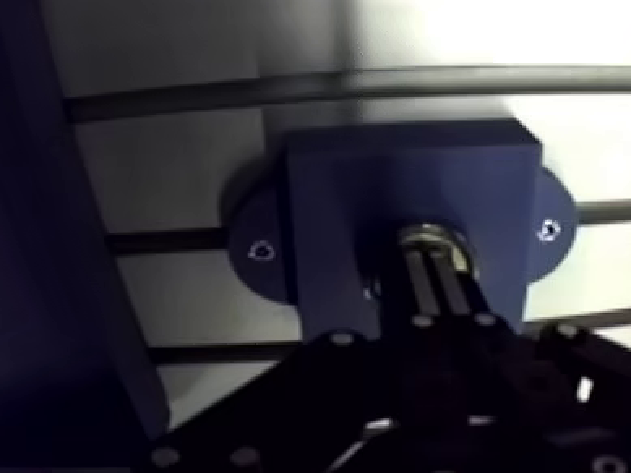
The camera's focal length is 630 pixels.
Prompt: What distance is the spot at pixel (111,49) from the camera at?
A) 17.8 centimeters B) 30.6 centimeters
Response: A)

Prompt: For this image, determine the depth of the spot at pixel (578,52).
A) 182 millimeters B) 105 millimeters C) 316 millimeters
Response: A)

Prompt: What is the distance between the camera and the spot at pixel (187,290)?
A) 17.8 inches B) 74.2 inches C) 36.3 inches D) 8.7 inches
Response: D)

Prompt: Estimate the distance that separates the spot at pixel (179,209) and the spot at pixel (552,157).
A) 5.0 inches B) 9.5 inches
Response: A)

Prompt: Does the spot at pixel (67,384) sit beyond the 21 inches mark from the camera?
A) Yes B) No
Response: B)

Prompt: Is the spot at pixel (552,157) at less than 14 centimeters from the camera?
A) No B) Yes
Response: A)

